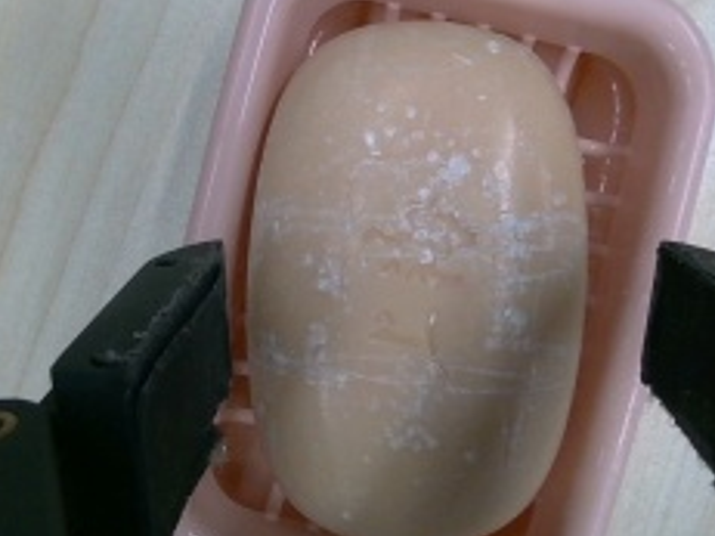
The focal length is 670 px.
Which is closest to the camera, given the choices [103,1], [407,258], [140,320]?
[140,320]

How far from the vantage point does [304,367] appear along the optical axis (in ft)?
0.359

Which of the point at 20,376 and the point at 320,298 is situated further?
the point at 20,376

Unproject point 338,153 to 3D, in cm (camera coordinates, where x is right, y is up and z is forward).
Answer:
(-0.3, 1.8, 10.6)

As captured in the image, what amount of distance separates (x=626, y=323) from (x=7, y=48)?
0.469ft

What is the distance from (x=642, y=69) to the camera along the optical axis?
0.117m

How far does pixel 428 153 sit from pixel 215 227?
42 millimetres

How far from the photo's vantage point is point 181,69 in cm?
14.9

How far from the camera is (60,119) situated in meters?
0.152

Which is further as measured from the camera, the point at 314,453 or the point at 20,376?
the point at 20,376

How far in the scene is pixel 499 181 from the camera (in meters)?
0.104

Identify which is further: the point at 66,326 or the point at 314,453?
the point at 66,326

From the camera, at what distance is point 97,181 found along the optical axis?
0.153m

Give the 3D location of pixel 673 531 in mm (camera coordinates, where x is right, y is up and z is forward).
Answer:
(72, -60, 151)

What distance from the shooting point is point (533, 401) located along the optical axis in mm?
108

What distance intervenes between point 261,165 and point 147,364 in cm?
5.4

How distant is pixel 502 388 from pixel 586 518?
33mm

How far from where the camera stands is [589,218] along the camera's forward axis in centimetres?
12.6

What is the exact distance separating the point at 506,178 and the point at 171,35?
0.284ft

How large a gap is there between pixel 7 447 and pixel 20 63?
0.116m

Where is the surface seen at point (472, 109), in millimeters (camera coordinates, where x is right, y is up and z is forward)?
(18, 25, 104)

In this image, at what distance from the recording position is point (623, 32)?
0.376ft

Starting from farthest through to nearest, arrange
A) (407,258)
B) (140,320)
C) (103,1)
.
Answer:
(103,1)
(407,258)
(140,320)
